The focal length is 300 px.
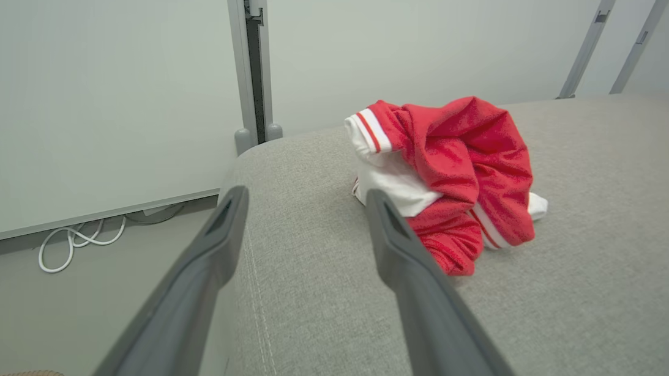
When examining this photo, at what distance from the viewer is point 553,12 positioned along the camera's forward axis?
0.854 m

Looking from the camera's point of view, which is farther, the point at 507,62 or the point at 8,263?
the point at 507,62

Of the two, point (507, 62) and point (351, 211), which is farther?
point (507, 62)

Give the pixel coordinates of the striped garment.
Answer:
(458, 172)

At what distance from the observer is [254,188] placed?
351mm

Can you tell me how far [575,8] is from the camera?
0.873 metres

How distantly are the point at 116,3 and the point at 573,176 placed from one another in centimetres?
72.9

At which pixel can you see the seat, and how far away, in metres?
[594, 300], 0.224 metres

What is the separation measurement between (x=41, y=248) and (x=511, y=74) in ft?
4.550

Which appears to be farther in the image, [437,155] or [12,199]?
[12,199]

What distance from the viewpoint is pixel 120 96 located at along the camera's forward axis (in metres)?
0.552

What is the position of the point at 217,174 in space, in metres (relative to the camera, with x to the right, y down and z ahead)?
(-0.301, -0.034, 0.743)

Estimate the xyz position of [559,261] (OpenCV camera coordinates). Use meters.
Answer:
(0.181, 0.060, 0.250)

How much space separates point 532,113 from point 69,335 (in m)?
0.930

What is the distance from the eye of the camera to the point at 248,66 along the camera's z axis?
62.8cm

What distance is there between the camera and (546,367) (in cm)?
18.8

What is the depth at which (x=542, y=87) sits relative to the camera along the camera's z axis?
1029 mm

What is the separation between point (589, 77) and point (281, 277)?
4.147ft

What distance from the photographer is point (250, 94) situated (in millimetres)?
663
